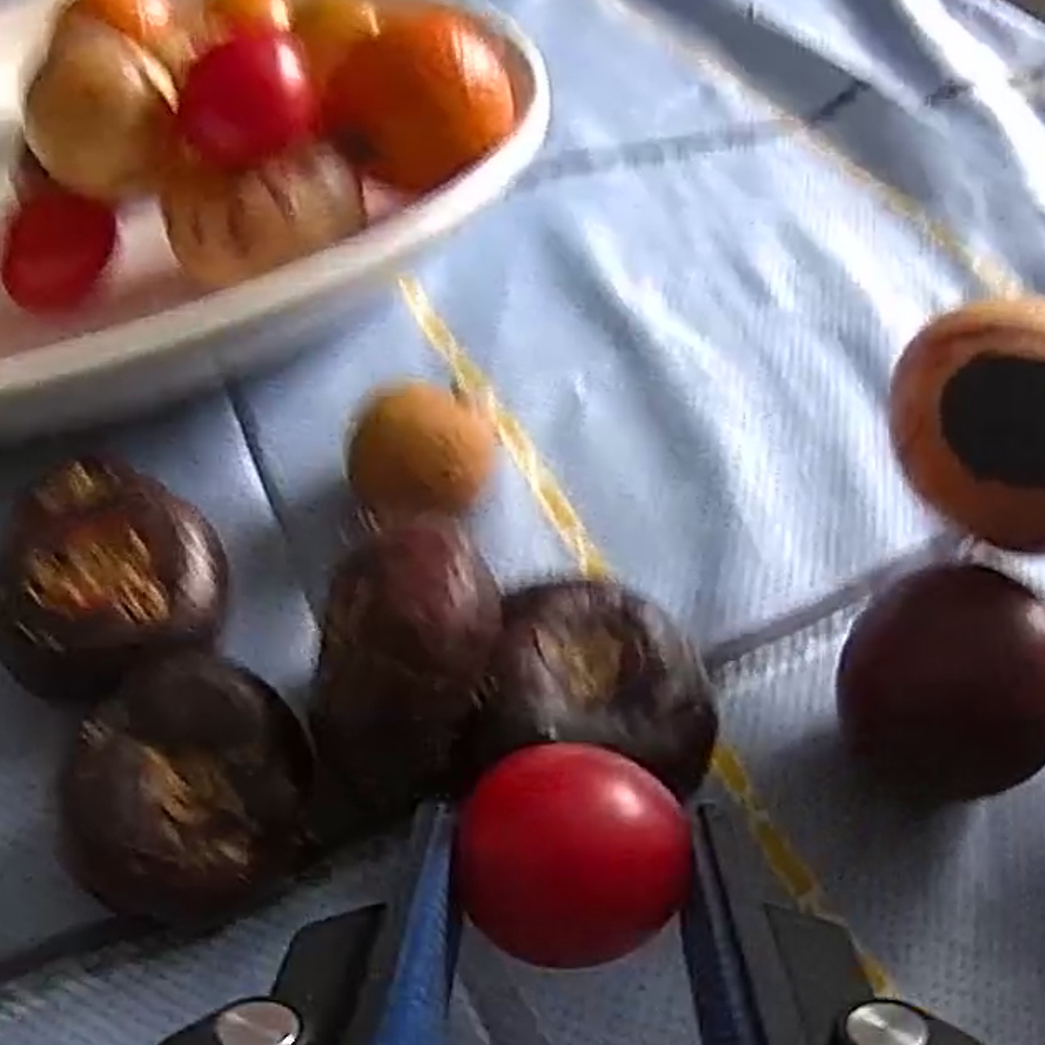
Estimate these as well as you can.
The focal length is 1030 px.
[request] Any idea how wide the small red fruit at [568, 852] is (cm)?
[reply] 2.7 cm.
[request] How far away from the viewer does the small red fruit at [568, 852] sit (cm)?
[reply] 11.0 cm.
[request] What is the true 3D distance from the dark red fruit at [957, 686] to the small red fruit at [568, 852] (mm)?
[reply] 71 mm.
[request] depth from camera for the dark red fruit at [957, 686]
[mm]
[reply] 146 mm.
